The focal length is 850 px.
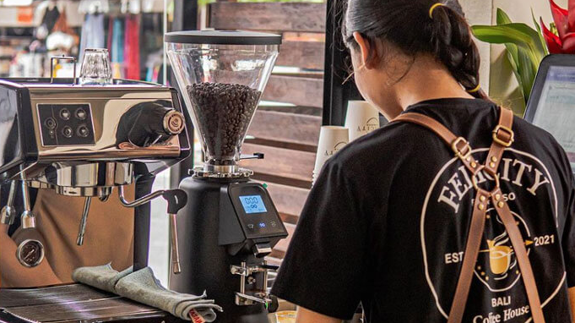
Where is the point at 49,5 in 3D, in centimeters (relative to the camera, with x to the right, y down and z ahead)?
(-103, -68, 373)

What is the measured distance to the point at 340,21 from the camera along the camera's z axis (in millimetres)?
1694

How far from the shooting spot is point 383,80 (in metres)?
1.23

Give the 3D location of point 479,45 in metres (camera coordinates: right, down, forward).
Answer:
(0.56, -0.34, 2.49)

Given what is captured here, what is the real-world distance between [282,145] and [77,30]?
1.03m

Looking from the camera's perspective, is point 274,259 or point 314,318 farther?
point 274,259

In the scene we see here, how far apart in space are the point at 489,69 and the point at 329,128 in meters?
0.58

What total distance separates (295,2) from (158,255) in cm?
130

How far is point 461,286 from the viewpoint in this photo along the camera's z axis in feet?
3.76

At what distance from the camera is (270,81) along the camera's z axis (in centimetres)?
370

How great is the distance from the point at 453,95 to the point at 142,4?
276cm

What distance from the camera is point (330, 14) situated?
3.14m

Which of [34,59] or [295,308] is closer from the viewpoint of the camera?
[295,308]

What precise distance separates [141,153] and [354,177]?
1.79 feet

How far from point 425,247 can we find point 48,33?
2.99 metres

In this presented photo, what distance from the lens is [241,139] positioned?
1.82 m

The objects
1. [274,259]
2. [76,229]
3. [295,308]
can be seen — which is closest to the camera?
[76,229]

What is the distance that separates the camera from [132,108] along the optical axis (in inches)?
60.3

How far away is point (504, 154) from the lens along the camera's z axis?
3.87ft

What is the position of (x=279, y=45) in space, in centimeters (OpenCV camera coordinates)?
(-2, -25, 187)

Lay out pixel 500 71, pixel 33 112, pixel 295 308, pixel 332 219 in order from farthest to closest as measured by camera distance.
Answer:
1. pixel 500 71
2. pixel 295 308
3. pixel 33 112
4. pixel 332 219

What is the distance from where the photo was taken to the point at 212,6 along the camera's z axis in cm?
385

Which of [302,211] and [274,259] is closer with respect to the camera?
[302,211]
